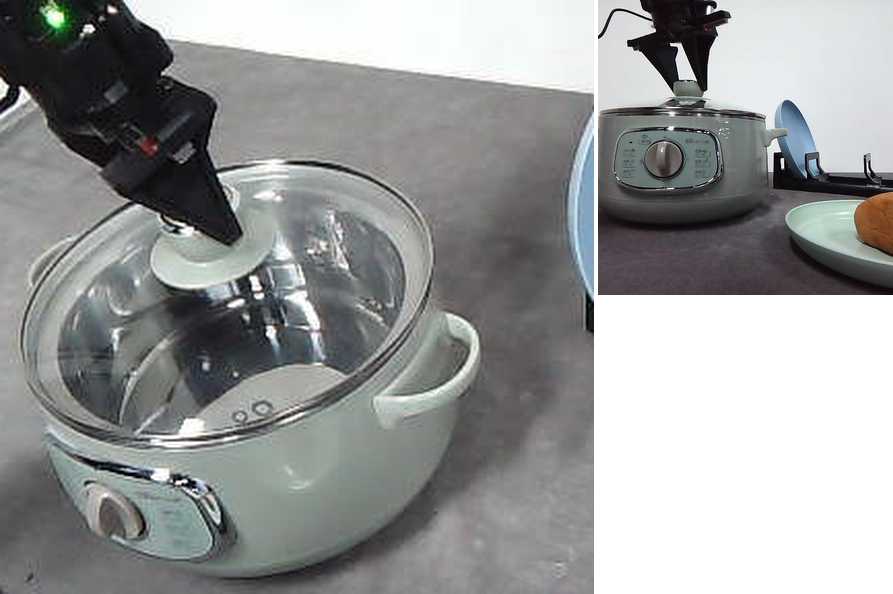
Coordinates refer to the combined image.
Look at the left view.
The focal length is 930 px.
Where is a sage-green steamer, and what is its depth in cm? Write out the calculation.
Position in the image: (300, 489)
Endpoints: (48, 451), (433, 303)
Span in pixels = √((433 - 48)² + (451 - 303)²) = 412 px
Actual span ≈ 22.2 cm
Distance = focal length · actual span / span in pixels = 930 · 22.2 / 412 = 50.1 cm
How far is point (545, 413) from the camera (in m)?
0.606
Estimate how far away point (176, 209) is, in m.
0.479
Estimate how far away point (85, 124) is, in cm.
43.5
